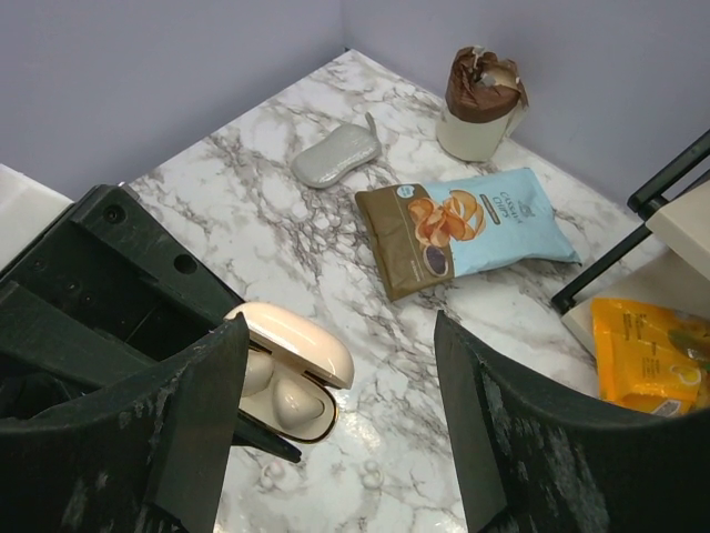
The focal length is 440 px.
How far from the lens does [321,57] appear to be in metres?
0.905

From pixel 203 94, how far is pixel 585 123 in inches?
24.70

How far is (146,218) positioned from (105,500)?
0.134 metres

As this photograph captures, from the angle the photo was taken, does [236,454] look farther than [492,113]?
No

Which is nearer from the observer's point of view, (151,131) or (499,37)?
(499,37)

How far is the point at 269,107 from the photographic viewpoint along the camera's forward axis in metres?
0.814

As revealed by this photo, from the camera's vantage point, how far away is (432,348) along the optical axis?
1.843 feet

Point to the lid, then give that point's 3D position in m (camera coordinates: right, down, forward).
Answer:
(298, 344), at (-0.021, 0.026, 0.152)

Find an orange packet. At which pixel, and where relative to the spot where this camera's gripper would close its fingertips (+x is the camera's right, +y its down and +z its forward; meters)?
[650, 351], offset (0.325, 0.070, 0.320)

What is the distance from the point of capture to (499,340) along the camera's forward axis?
0.565 meters

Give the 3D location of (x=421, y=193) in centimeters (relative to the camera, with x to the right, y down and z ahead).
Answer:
(9.3, -11.0, 64.3)

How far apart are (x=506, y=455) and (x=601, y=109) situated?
0.673m

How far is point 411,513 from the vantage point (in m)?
0.466

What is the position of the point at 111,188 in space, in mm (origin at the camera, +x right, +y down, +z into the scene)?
(-98, -32, 171)

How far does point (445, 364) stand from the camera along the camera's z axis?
132mm

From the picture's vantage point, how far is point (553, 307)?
587mm

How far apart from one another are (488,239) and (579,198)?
21.5cm

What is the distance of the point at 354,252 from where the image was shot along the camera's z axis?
2.103 feet

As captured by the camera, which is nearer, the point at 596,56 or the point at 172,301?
the point at 172,301
